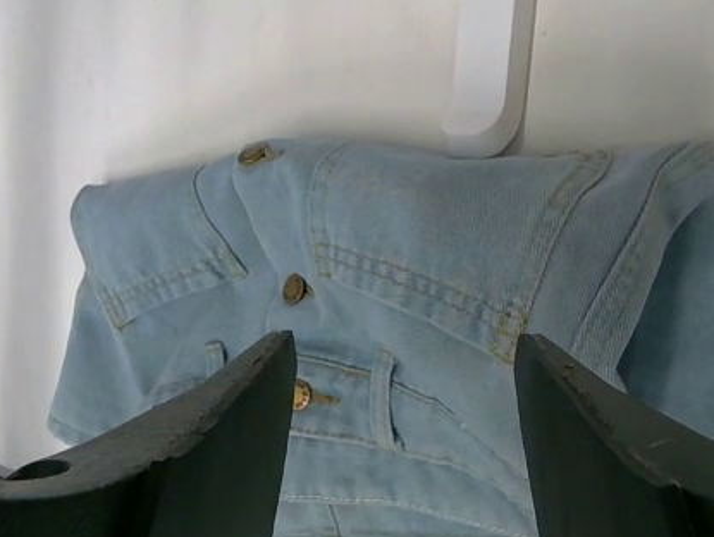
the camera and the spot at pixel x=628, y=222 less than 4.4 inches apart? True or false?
False
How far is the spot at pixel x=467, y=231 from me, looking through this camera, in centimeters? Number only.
26
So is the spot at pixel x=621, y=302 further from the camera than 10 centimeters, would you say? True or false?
True
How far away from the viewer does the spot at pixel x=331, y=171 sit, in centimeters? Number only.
31
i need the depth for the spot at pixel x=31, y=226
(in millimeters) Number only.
559
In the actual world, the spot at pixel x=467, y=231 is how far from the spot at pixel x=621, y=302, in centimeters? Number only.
7
